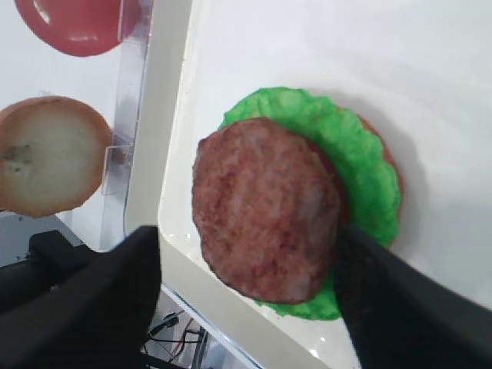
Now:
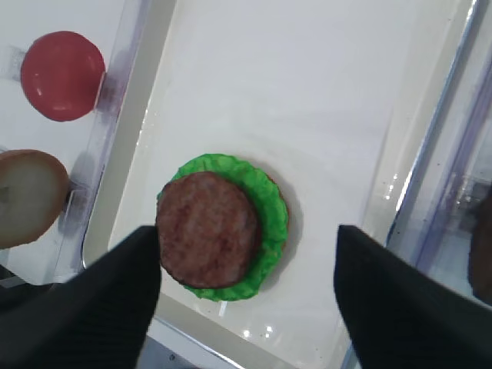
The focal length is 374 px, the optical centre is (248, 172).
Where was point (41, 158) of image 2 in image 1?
[68, 107]
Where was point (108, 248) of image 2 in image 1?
[158, 217]
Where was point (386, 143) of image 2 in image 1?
out of view
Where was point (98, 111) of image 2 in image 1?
[132, 39]
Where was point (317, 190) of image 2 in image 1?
[460, 145]
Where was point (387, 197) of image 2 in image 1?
out of view
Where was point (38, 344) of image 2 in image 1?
on the gripper
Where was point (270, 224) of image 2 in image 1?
[367, 206]
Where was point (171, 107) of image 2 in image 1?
[218, 21]
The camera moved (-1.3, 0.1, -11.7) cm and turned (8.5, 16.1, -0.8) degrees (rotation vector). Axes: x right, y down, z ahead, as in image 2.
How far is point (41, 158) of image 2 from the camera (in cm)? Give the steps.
In image 1: (68, 107)
Lens distortion: small
Without the rotation = (68, 107) rotated by (-8.5, -16.1, 0.8) degrees = (-81, 152)
Disparity in x = -81 - 41 = -122 px
Pixels from centre = -81 - 248 = -329 px
Depth = (focal length * move right - pixels from centre * move ahead) / disparity = (374 * (-1.3) - (-329) * (-11.7)) / (-122) = (-486.2 - 3849.3) / (-122) = -4335.5 / (-122) = 35.5 cm
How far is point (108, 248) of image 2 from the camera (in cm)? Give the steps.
In image 1: (158, 217)
Lens distortion: small
Without the rotation = (158, 217) rotated by (-8.5, -16.1, 0.8) degrees = (29, 282)
Disparity in x = 29 - 108 = -79 px
Pixels from centre = 29 - 248 = -219 px
Depth = (focal length * move right - pixels from centre * move ahead) / disparity = (374 * (-1.3) - (-219) * (-11.7)) / (-79) = (-486.2 - 2562.3) / (-79) = -3048.5 / (-79) = 38.6 cm
